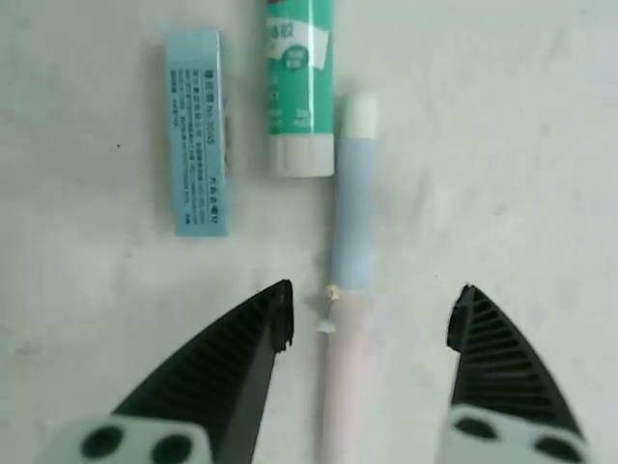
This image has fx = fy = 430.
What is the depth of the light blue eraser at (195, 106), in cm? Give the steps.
Actual size ~ 7.3 cm
Opposite edges: (191, 31), (202, 236)
Size in the image = sqrt((202 - 191)**2 + (236 - 31)**2) = 205 px
Depth = focal length * actual size / size in the image = 430 * 7.3 / 205 = 15.3 cm
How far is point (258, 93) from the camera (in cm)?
17.0
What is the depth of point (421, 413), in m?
0.210
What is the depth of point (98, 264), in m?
0.185
